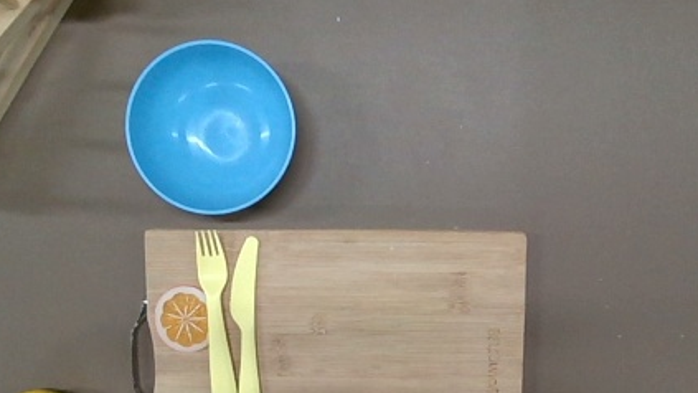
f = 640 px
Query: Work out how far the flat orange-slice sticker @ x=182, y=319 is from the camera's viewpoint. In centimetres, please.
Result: I'd say 55.5 cm.
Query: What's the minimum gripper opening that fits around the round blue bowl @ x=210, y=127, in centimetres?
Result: Something like 13.6 cm.
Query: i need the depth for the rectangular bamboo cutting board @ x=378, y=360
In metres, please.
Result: The camera is 0.558 m from the rectangular bamboo cutting board @ x=378, y=360.
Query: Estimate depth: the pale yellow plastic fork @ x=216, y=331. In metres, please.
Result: Close to 0.552 m.
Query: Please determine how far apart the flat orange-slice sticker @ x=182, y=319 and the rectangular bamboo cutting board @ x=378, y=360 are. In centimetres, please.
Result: Estimated: 17.4 cm.
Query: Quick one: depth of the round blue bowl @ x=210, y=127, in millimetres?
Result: It's roughly 538 mm from the lens.
